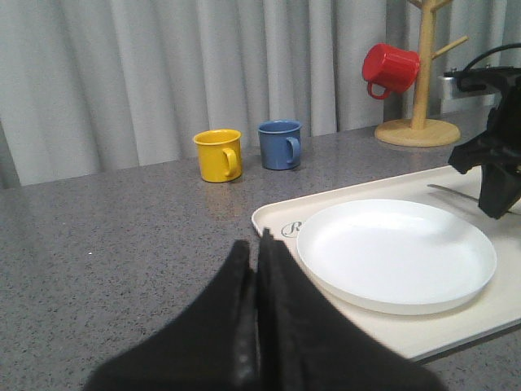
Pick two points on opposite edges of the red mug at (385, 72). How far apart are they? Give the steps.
Real span ≈ 9.3 cm
Edge pixels: (363, 66), (414, 80)
Span in the image = √((414 - 363)² + (80 - 66)²) = 53 px
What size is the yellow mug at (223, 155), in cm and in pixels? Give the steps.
Real span ≈ 6.6 cm
Edge pixels: (198, 156), (240, 155)
Span in the image = √((240 - 198)² + (156 - 155)²) = 42 px
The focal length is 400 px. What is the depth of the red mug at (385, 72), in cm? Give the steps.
Depth = focal length × real span / span in the image = 400 × 9.3 / 53 = 70.2 cm
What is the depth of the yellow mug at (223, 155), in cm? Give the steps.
Depth = focal length × real span / span in the image = 400 × 6.6 / 42 = 62.9 cm
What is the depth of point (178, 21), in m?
0.69
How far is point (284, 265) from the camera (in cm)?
10.1
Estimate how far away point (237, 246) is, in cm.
11.9
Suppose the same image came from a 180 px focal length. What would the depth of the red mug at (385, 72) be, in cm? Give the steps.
Depth = focal length × real span / span in the image = 180 × 9.3 / 53 = 31.6 cm
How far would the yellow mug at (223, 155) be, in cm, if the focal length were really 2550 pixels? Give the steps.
Depth = focal length × real span / span in the image = 2550 × 6.6 / 42 = 400.7 cm
